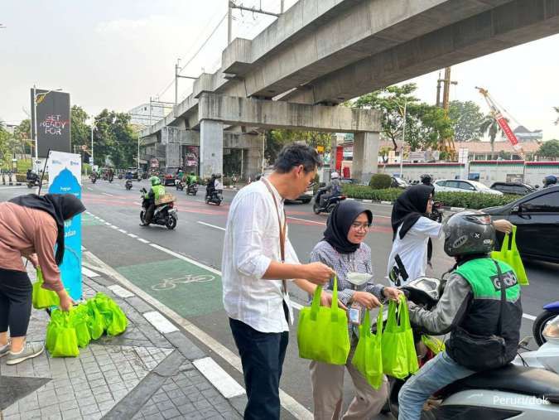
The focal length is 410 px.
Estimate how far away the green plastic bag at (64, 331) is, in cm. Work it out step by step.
Edge pixels: (64, 311), (64, 357)
True span ≈ 40.9 cm
Apparent span = 357 − 311 = 46 px
Depth = focal length × true span ÷ apparent span = 410 × 40.9 ÷ 46 = 364.5 cm
